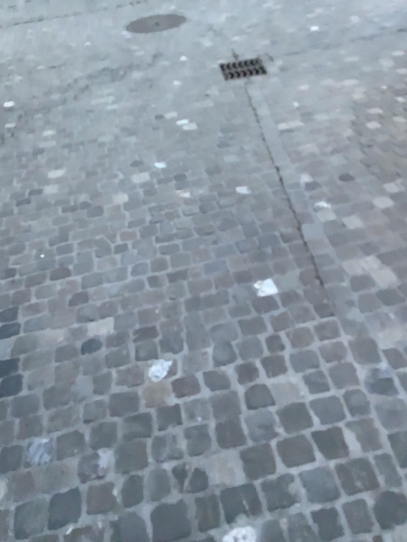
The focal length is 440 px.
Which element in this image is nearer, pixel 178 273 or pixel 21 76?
pixel 178 273

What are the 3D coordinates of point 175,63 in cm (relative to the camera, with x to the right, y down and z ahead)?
(-27, -206, 453)

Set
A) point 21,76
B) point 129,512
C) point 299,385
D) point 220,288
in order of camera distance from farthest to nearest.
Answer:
point 21,76
point 220,288
point 299,385
point 129,512

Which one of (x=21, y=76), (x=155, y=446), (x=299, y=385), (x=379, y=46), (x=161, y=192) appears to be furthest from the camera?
(x=21, y=76)

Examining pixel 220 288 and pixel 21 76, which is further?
pixel 21 76

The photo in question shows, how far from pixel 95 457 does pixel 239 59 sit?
406cm

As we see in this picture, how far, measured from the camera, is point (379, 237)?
78.8 inches

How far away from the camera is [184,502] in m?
1.23

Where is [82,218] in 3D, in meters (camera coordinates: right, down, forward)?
(-0.66, -0.26, 2.45)

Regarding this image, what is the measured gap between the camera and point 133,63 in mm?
4711

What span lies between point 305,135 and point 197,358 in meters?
1.87

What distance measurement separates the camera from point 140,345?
1.69 meters

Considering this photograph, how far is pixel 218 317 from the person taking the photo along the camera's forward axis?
5.76ft

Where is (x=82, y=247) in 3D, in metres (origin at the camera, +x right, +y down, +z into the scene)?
(-0.60, -0.09, 2.23)

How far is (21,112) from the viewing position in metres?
3.92

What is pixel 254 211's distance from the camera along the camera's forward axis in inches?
90.9

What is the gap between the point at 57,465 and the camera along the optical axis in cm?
135

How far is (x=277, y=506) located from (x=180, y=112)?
2.98 meters

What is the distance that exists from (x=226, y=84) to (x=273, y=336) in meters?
2.89

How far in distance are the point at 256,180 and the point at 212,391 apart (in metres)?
1.43

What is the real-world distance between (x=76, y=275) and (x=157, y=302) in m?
0.46

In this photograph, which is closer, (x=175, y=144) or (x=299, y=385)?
(x=299, y=385)

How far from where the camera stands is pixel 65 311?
189 cm
